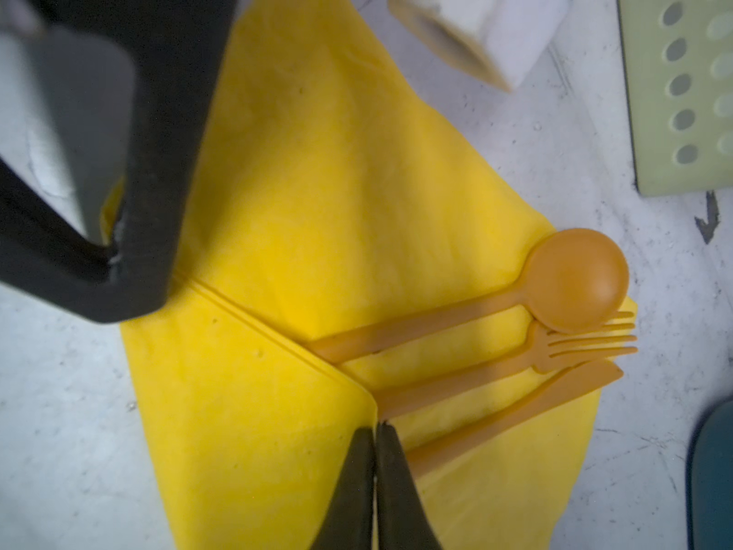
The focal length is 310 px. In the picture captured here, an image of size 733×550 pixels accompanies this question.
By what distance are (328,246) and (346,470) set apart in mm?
59

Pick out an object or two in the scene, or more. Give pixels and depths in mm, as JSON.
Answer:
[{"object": "marble worktop", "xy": [32, 404], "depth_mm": 79}]

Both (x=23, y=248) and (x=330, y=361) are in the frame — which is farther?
(x=330, y=361)

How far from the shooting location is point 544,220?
5.29 inches

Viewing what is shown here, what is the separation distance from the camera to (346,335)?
0.101 meters

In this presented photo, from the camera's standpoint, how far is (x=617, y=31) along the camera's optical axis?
0.506 ft

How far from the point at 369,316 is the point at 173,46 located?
0.081 m

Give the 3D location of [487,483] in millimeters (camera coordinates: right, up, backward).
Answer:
(48, -76, -123)

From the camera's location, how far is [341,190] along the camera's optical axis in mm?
101

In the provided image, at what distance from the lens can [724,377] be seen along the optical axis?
0.191 m

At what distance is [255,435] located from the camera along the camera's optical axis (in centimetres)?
9.1

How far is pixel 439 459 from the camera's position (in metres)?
0.113

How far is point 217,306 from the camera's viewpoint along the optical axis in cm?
8.8

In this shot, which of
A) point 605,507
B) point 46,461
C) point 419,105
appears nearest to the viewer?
point 46,461

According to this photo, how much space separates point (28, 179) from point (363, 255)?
89 mm

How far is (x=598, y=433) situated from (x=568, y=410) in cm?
3.0

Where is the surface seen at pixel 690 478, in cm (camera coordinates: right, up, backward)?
(18.7, -10.9, -17.8)

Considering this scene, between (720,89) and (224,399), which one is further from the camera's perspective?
(720,89)
